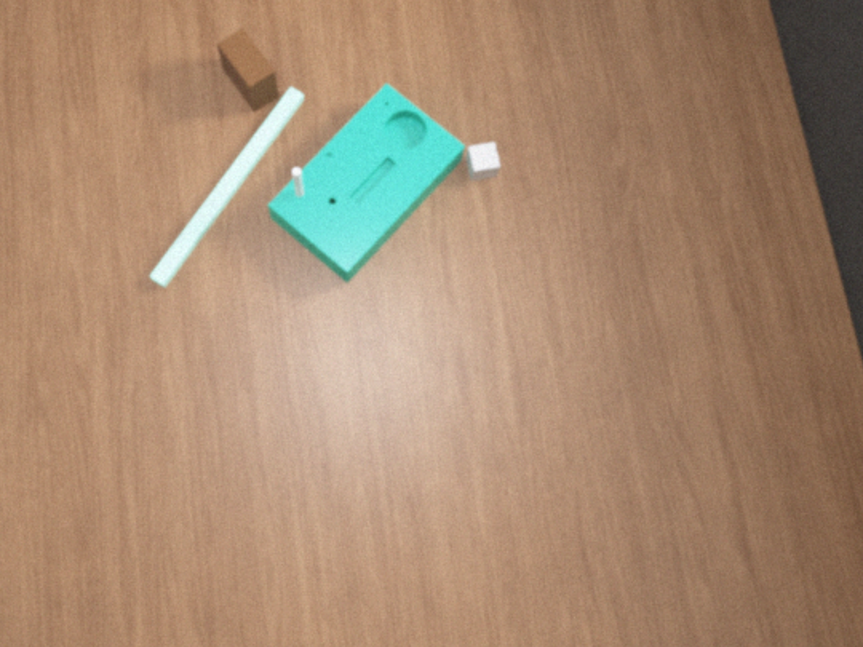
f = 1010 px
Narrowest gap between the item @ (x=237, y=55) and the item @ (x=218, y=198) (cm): 0.8
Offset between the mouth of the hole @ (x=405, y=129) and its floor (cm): 1.8
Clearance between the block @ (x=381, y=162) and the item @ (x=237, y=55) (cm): 9.4
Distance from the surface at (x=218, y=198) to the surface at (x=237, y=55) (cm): 15.9
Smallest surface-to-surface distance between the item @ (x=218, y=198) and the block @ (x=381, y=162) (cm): 5.1
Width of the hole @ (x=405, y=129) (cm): 4.7
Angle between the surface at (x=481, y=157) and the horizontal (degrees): 1
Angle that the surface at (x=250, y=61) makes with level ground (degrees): 0
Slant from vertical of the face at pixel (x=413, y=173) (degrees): 90
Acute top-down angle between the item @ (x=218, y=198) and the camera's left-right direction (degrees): 58
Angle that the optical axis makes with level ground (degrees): 74
